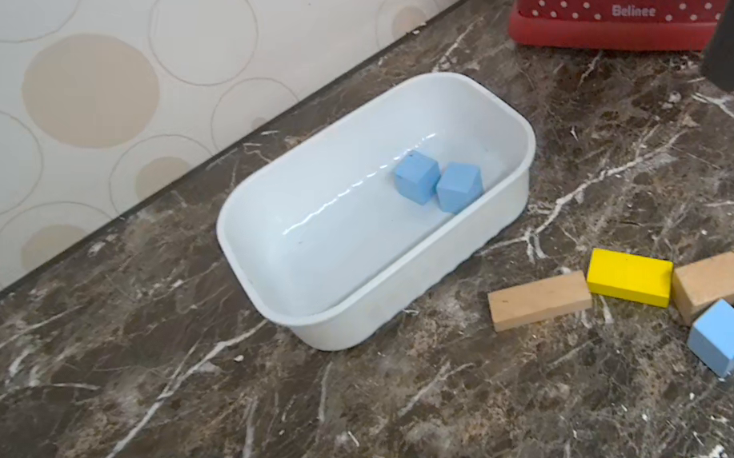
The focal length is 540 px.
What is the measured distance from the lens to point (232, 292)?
0.50 m

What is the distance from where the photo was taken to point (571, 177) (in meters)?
0.46

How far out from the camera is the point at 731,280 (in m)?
0.33

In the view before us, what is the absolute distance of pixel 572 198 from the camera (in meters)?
0.45

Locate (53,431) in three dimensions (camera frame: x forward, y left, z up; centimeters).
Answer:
(47.7, 21.9, -13.6)

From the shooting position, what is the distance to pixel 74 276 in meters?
0.57

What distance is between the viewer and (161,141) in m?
0.63

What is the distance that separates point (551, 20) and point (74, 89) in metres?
0.46

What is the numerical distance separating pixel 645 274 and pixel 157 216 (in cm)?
46.1

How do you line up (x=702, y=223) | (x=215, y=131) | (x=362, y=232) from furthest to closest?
(x=215, y=131) > (x=362, y=232) > (x=702, y=223)

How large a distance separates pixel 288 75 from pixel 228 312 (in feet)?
0.95

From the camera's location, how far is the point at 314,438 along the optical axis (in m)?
0.40

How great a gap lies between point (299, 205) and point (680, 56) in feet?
1.36

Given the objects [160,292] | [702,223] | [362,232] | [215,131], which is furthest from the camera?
[215,131]

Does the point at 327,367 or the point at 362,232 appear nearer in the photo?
the point at 327,367

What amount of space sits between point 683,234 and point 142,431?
1.408ft

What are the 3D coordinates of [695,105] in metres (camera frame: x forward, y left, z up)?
(0.459, -0.318, 0.112)

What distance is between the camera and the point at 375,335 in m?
0.43

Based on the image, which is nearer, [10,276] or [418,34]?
[10,276]

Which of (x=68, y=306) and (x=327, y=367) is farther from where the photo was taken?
(x=68, y=306)

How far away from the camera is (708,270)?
33.5 cm

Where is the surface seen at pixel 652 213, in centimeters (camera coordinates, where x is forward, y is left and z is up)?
(40.9, -23.8, 1.1)

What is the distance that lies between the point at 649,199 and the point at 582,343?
0.14 metres
